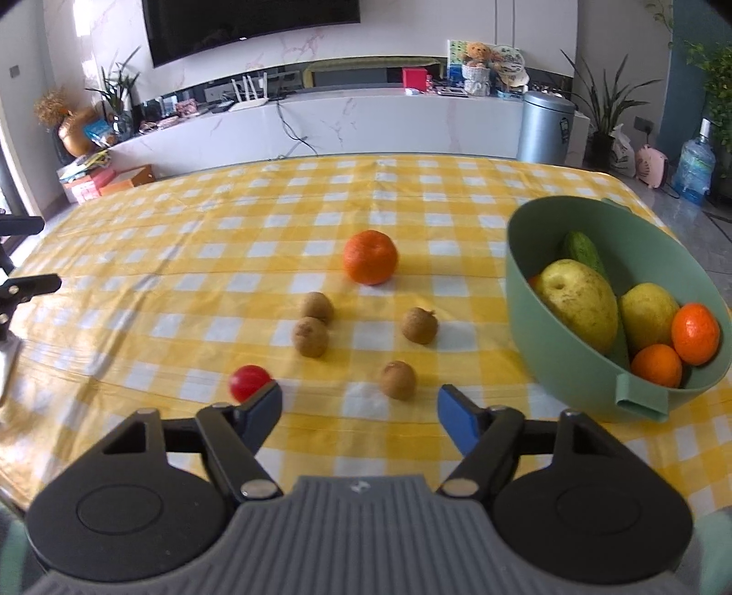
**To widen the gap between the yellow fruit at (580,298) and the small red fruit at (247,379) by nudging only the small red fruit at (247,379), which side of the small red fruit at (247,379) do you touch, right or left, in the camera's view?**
right

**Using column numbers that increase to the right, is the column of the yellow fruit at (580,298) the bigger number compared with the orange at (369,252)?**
yes

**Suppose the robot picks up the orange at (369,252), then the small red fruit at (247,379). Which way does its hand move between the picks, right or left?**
left

